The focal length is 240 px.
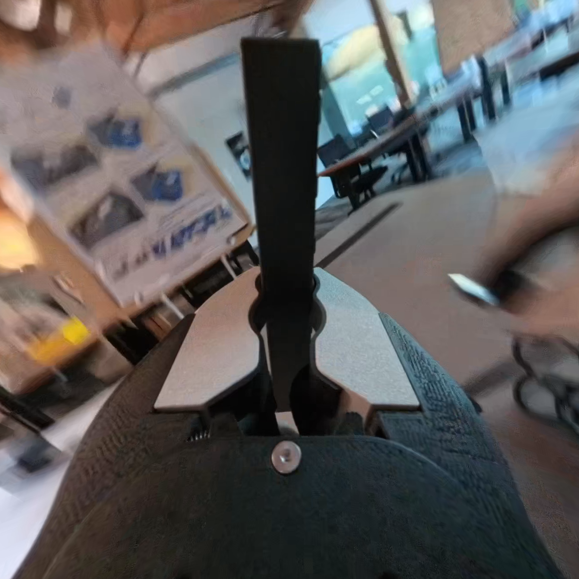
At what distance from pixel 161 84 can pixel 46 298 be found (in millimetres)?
3574

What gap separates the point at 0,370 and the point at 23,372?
9.5cm

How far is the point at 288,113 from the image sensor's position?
7.1 centimetres

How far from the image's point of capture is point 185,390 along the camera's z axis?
2.61 inches

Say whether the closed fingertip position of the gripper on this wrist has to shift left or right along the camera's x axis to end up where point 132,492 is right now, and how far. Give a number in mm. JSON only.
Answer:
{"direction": "left", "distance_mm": 28}

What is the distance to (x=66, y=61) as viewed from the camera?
17.22 inches

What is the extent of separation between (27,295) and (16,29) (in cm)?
273.4

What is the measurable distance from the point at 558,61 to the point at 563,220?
177.8cm

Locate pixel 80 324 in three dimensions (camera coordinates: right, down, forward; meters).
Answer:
(-1.482, 0.247, 1.723)

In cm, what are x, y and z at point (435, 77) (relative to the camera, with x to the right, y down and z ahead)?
(285.6, -414.4, 473.8)

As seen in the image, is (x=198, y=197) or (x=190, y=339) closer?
(x=190, y=339)

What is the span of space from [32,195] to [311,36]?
583.9 cm

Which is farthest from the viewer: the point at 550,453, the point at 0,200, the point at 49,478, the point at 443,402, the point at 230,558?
the point at 0,200

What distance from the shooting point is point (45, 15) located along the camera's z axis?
8.243 ft

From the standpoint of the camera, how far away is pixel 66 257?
41.8cm

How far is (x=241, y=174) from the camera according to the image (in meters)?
4.645

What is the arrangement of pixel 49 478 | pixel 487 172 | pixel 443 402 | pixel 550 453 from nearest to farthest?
pixel 443 402, pixel 550 453, pixel 49 478, pixel 487 172

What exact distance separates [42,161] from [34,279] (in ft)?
12.639

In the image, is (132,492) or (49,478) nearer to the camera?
(132,492)

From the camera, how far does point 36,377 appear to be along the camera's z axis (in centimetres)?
129.4

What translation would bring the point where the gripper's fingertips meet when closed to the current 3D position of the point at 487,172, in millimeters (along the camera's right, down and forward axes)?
(435, -246, 388)

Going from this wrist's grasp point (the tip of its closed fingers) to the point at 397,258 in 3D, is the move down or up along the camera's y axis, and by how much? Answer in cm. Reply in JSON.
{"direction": "up", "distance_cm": 4.5}

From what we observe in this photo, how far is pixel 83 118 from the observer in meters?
0.436

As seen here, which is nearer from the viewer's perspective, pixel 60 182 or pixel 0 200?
pixel 60 182

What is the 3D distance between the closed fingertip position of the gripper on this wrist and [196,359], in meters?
0.080

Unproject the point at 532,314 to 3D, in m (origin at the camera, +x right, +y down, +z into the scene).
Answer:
(0.085, 0.009, 0.085)

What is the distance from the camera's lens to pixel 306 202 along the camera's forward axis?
8.5 centimetres
